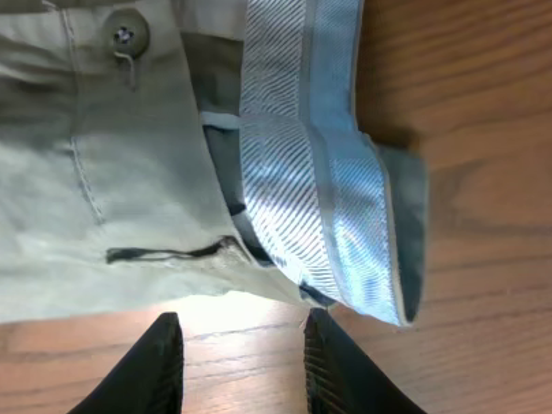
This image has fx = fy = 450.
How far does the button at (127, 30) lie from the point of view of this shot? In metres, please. I'd estimate 0.166 metres.
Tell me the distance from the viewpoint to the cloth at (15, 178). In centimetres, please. It's about 17.9 centimetres away.
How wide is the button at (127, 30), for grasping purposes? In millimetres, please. It's about 16 millimetres across.
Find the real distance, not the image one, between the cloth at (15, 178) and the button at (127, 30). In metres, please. The distance is about 0.075 metres.
